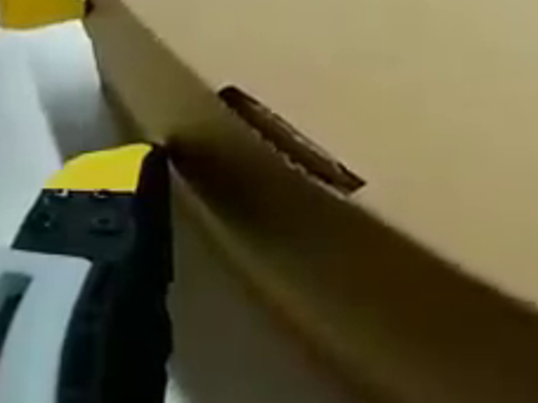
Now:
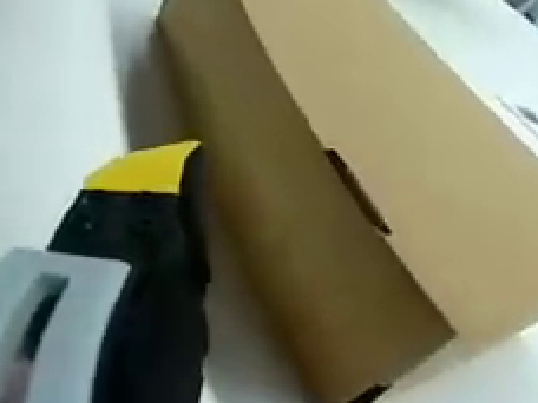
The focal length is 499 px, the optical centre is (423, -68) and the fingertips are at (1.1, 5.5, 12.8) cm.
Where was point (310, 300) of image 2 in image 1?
[390, 377]
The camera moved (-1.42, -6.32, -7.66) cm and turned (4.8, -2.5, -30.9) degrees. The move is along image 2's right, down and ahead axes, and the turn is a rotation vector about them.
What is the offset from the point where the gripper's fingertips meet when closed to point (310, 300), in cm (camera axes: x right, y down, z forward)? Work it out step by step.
In image 1: (390, 377)
Lens distortion: too large to triangulate
Estimated depth ≈ 15.2 cm
Right of the camera ≈ -4.4 cm
Down from the camera ≈ 14.4 cm
From the fingertips = (right, down, depth) - fingertips = (-4.4, 14.4, 15.2) - (1.1, 5.5, 12.8) = (-5.5, 8.9, 2.4) cm
Between the fingers? no
